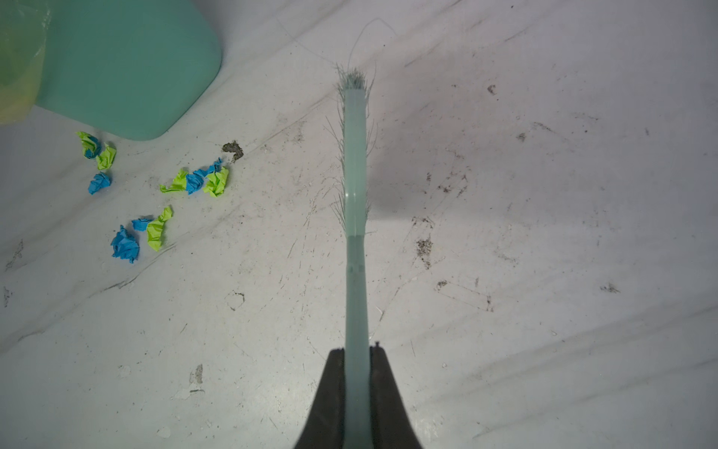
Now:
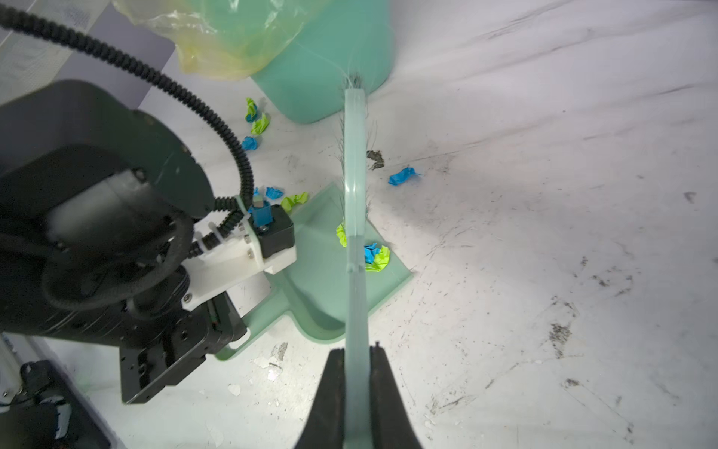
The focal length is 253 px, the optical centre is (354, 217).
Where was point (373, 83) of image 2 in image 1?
[210, 74]
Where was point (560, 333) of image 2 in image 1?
[424, 247]
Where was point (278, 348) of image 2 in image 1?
[194, 373]
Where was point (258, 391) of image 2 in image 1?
[188, 422]
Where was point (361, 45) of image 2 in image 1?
[160, 36]
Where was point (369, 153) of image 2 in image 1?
[226, 146]
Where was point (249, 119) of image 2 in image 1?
[90, 155]
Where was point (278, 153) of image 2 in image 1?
[136, 181]
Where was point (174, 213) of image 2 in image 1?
moved
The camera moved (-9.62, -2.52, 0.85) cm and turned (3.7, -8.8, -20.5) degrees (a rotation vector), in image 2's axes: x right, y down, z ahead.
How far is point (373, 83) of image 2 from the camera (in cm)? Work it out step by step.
In image 1: (210, 74)
Lens distortion: small, but non-square pixels can throw off triangulation
Depth ≈ 34.5 cm
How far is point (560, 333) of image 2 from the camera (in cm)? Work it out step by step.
In image 1: (424, 247)
Lens distortion: small
With the camera's turn undone = (424, 247) rotated by (-3.7, 8.8, 20.5) degrees = (449, 297)
Parallax in x = 449 - 560 = -111 px
Pixels from centre = 449 - 354 = 95 px
Depth = (focal length × move right - pixels from centre × move ahead) / parallax = (253 × (-9.62) - 95 × 0.85) / (-111) = (-2433.86 - 80.75) / (-111) = -2514.61 / (-111) = 22.7 cm
